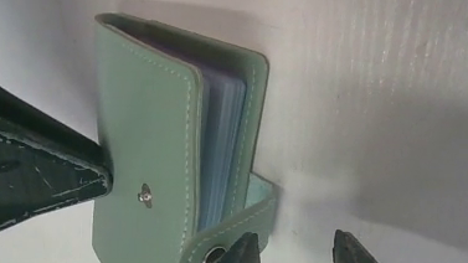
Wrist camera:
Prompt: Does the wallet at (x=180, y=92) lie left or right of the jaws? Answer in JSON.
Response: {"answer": "left"}

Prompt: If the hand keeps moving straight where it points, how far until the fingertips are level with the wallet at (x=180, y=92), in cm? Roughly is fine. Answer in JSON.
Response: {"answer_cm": 4}

